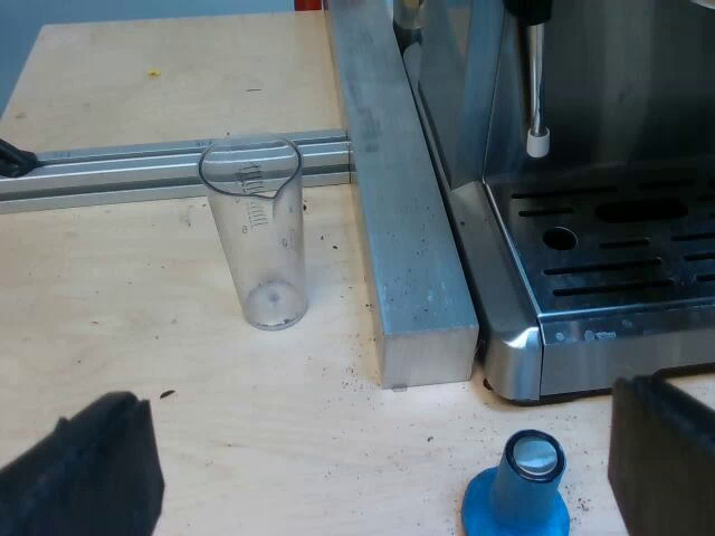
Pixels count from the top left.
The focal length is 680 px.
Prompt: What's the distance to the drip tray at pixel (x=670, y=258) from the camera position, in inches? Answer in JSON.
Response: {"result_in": 14.4}

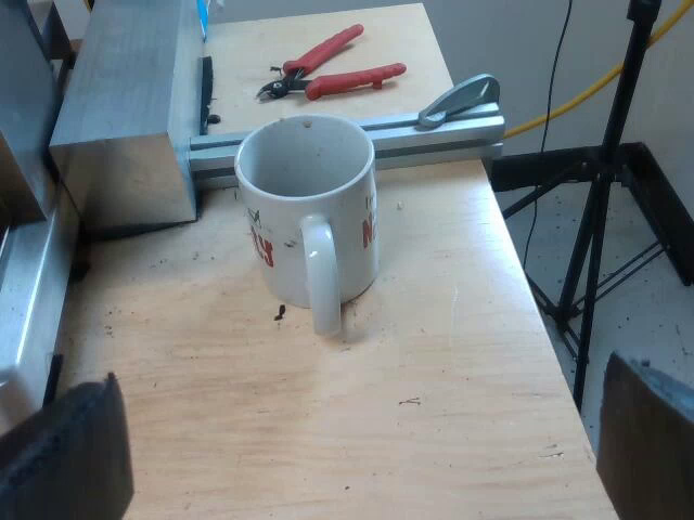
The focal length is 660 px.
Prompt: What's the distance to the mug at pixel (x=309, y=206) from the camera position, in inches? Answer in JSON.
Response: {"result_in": 14.3}

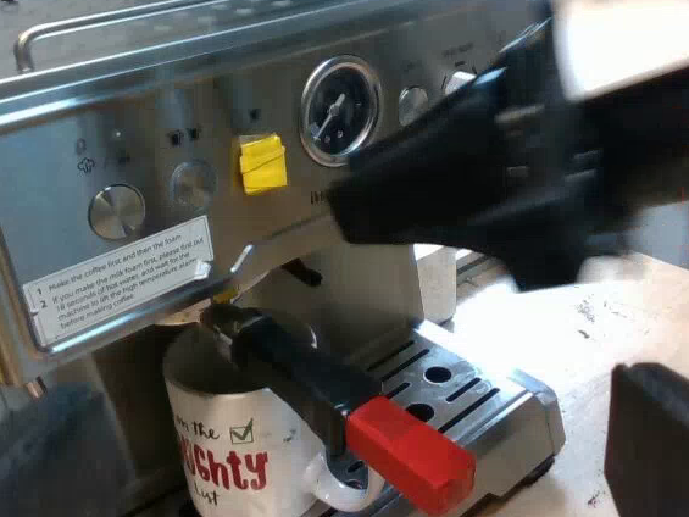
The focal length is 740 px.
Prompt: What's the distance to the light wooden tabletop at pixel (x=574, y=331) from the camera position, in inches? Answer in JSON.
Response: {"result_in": 25.2}

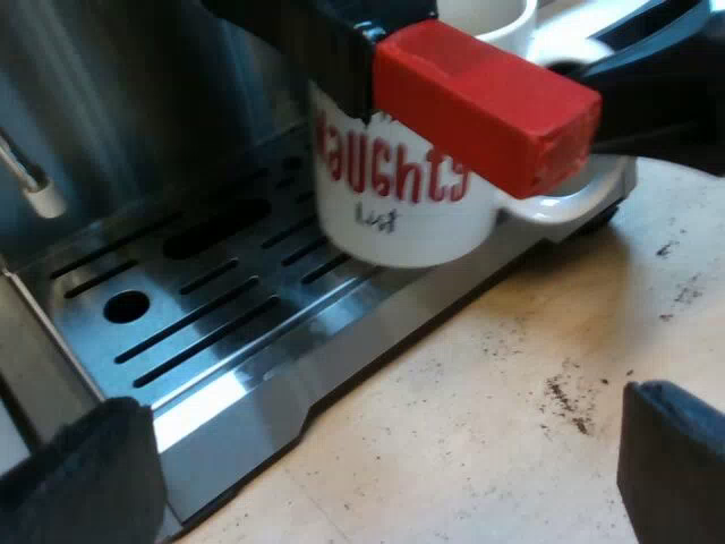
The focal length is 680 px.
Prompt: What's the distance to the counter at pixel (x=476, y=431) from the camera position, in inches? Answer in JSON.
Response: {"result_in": 11.7}

